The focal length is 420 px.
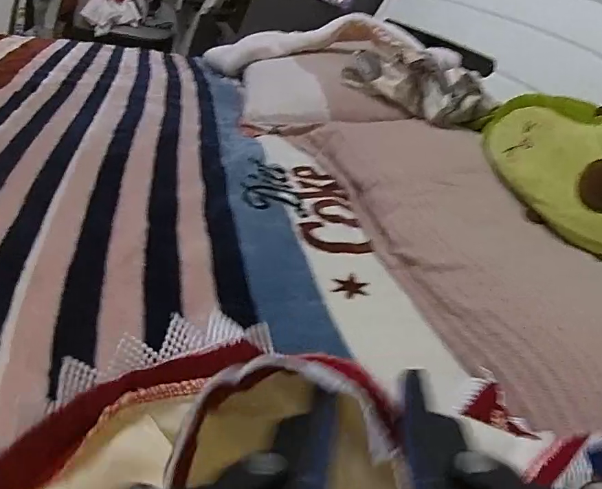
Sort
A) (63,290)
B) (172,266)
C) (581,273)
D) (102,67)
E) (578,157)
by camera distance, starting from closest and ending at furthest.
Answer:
1. (63,290)
2. (172,266)
3. (581,273)
4. (578,157)
5. (102,67)

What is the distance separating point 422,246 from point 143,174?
13.01 inches

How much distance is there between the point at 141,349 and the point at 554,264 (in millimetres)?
440

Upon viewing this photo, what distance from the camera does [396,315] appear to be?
0.388 metres

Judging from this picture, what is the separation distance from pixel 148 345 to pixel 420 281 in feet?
0.897

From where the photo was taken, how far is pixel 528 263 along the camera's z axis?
41.9cm

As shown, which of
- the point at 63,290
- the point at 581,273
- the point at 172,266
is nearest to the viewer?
the point at 63,290

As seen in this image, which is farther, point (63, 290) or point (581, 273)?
point (581, 273)

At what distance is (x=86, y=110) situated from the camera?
0.582m

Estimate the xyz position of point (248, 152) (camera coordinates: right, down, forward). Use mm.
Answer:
(-81, -137, 617)

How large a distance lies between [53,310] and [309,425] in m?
0.252

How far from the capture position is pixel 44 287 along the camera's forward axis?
10.98 inches

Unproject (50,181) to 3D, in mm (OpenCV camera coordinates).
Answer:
(-275, -71, 397)

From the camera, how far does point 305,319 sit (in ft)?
1.148

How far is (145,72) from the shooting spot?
83.4 cm

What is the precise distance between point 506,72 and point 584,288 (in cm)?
64.4

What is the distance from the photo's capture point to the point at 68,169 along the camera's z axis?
428mm

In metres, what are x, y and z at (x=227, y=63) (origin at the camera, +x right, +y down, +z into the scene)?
(-0.191, -0.441, 0.958)

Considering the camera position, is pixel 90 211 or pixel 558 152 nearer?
pixel 90 211

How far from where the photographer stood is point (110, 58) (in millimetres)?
878

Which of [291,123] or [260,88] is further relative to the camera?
[260,88]

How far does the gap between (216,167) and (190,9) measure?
2.060m

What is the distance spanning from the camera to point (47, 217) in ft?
1.144
